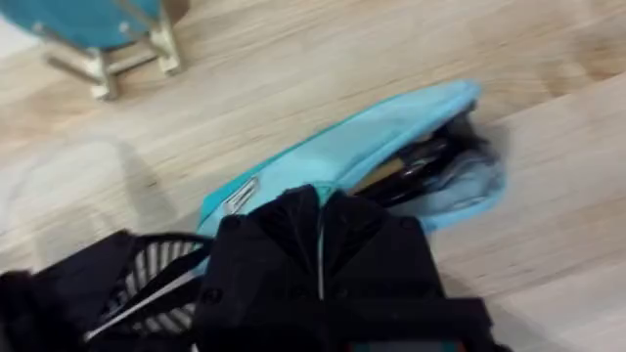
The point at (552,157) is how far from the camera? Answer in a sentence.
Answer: The estimated depth of the point at (552,157) from the camera is 0.288 meters.
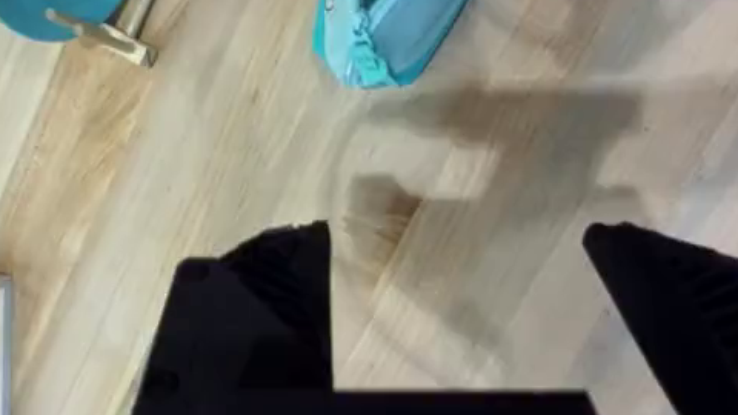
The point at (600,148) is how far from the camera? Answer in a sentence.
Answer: The estimated depth of the point at (600,148) from the camera is 0.370 meters.
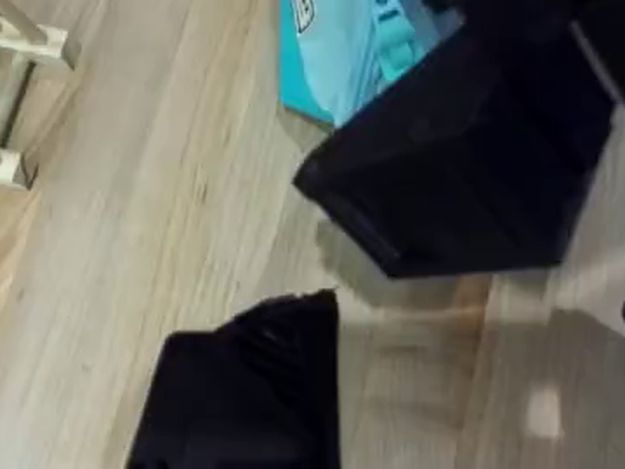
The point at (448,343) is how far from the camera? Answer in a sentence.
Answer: The estimated depth of the point at (448,343) from the camera is 0.287 meters.
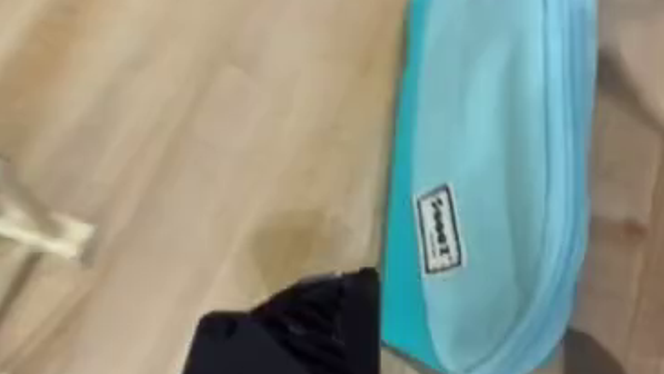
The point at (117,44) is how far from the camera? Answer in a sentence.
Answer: The estimated depth of the point at (117,44) from the camera is 0.344 meters.
